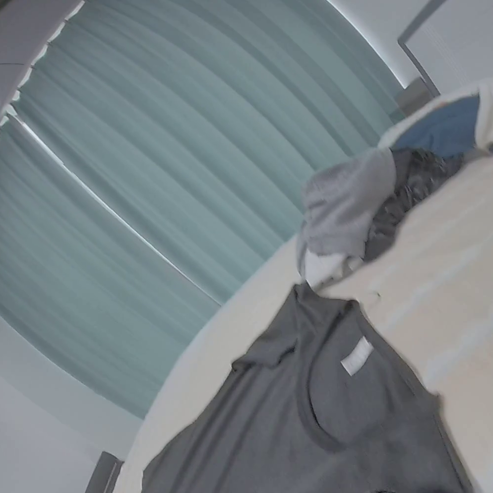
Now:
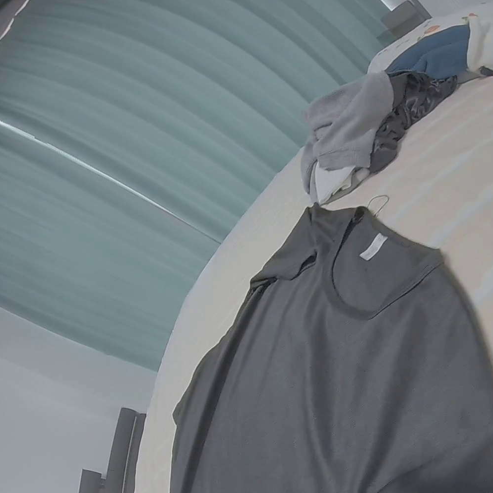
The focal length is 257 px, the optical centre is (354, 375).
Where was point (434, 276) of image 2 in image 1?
[423, 428]
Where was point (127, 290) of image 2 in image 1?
[125, 334]
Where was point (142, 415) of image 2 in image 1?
[120, 464]
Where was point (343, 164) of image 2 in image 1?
[334, 250]
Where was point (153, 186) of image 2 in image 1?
[164, 237]
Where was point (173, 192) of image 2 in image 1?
[182, 247]
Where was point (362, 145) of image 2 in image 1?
[356, 230]
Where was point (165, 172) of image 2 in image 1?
[177, 226]
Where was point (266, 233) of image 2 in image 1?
[257, 308]
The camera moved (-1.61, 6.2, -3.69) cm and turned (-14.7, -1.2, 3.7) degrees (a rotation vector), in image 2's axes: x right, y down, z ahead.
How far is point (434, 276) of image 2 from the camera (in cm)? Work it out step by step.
Same point in image 1: (423, 428)
Lens distortion: too large to triangulate
Estimated depth ≈ 18.1 cm
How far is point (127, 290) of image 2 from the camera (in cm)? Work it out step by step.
Same point in image 1: (125, 334)
Lens distortion: too large to triangulate
Estimated depth ≈ 153.4 cm
